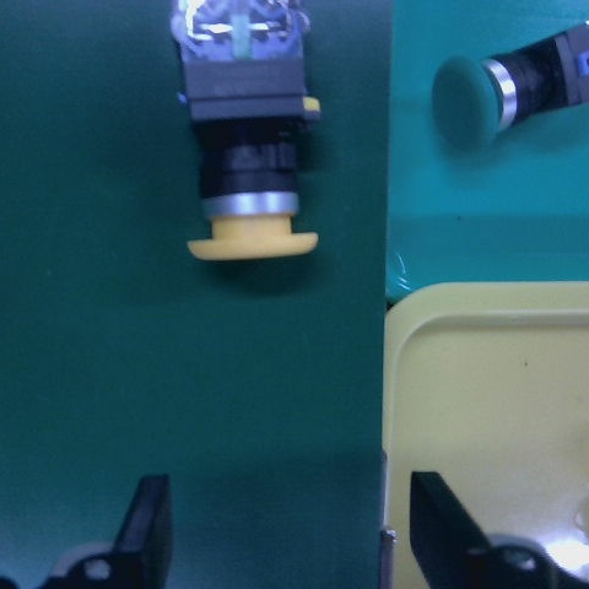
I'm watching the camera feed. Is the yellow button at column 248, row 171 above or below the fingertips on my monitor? above
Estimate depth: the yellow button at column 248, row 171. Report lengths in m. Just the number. 0.160
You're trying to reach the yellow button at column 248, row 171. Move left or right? left
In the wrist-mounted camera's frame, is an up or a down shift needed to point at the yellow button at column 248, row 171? up
